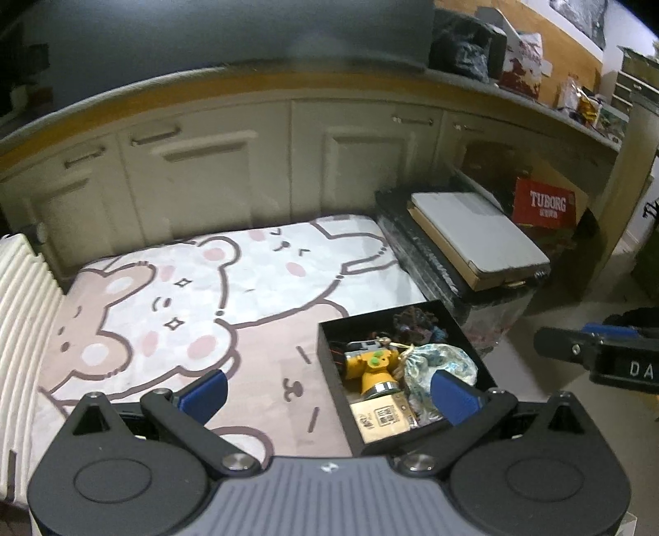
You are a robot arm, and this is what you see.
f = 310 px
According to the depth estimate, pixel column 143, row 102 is 38.8 cm from the camera.
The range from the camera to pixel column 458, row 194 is 55.2 cm.
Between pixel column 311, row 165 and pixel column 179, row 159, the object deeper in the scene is pixel column 311, row 165.
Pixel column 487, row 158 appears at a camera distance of 63.2 cm.
